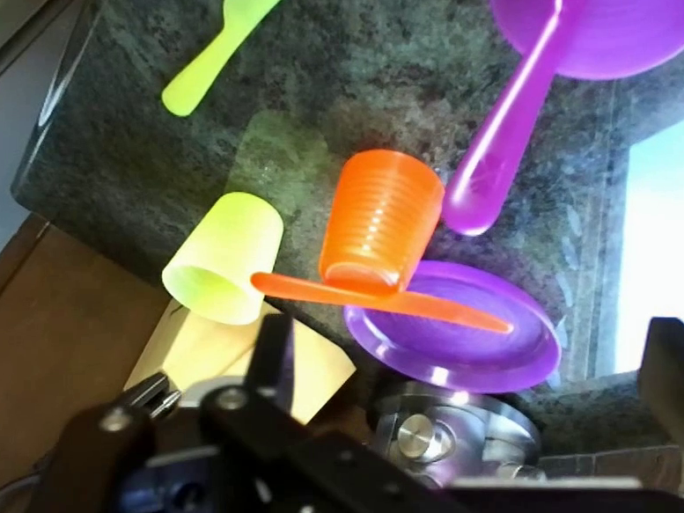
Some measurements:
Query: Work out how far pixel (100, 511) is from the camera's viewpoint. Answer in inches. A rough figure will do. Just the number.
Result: 3
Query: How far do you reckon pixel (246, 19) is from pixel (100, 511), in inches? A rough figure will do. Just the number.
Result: 13
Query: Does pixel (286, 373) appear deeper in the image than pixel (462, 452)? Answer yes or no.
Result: No.
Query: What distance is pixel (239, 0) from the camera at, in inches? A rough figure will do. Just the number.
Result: 15
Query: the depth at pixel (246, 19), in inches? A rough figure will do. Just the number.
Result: 15
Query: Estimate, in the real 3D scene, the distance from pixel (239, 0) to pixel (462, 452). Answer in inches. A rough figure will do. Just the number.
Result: 19
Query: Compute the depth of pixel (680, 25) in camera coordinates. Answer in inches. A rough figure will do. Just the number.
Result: 9
